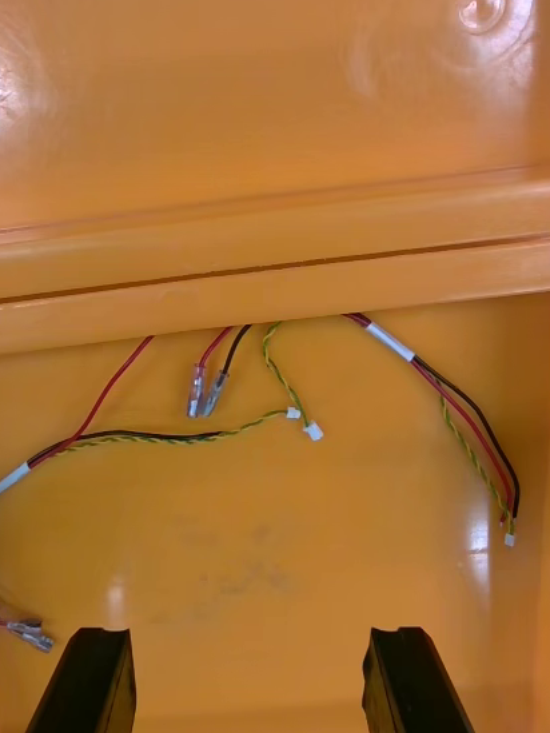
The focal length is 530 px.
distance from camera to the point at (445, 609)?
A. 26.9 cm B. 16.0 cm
A.
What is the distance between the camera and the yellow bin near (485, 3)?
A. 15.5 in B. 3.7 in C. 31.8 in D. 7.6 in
D.
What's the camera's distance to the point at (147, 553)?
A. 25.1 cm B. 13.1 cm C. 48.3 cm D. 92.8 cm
A.
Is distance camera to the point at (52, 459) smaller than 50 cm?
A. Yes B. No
A.
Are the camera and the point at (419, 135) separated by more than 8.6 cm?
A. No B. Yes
B.
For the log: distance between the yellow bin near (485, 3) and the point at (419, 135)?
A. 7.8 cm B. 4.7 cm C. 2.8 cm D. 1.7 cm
B.
